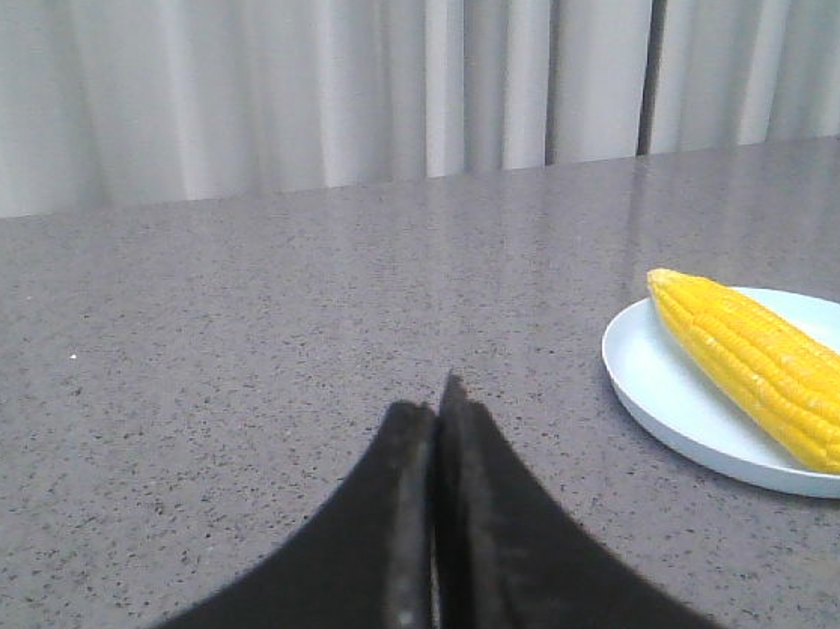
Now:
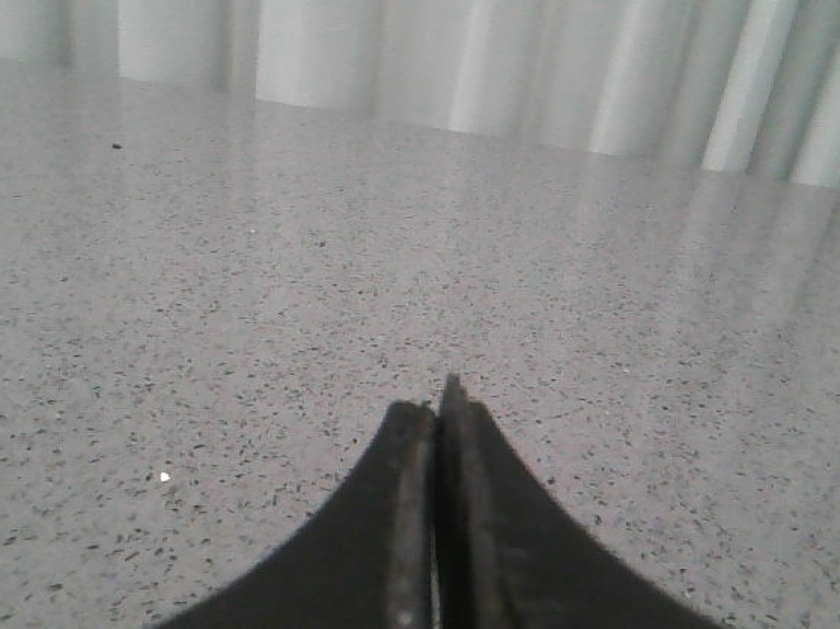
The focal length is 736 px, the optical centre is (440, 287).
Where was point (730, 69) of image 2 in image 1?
[426, 88]
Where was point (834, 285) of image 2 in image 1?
[538, 277]
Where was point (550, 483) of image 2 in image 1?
hidden
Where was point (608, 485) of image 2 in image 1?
hidden
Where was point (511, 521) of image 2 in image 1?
on the gripper
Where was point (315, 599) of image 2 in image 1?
on the gripper
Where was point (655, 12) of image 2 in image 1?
[346, 53]
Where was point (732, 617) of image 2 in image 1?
out of view
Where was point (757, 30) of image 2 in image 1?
[437, 51]
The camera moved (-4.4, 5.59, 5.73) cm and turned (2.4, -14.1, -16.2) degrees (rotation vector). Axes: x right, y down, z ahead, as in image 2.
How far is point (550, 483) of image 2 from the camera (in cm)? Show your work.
In image 1: hidden, so can't triangulate
Depth by eye ≈ 24.2 cm
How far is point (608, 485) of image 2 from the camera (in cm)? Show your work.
In image 1: hidden, so can't triangulate
Depth by eye ≈ 24.6 cm
